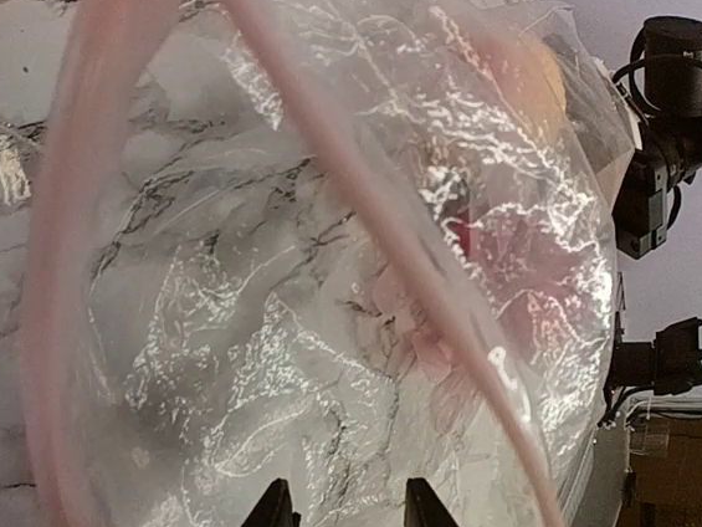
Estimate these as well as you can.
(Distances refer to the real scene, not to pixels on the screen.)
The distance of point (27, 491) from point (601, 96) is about 30.1 centimetres.
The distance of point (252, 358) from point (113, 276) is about 5.0 centimetres.
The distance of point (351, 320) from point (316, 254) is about 2.9 centimetres.
